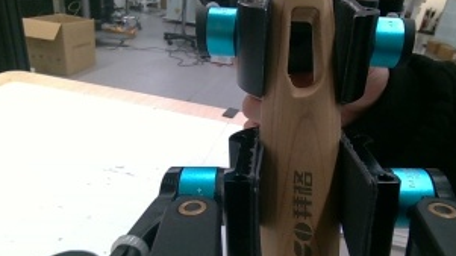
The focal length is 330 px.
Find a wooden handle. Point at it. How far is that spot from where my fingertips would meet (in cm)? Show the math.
Where the fingertips would meet: pixel (293, 162), depth ≈ 11.4 cm
Wooden handle: pixel (299, 115), depth ≈ 8.0 cm
Forward = object depth - fingertip depth = 8.0 - 11.4 = -3.4 cm
Right of the fingertips ≈ -0.1 cm
Down from the fingertips ≈ -1.3 cm
Straight-line distance = sqrt(forward^2 + right^2 + down^2) = sqrt((-3.4)^2 + (-0.1)^2 + (-1.3)^2) = 3.6 cm
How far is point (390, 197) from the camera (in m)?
0.070
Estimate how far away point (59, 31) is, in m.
2.199
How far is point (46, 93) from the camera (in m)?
0.545
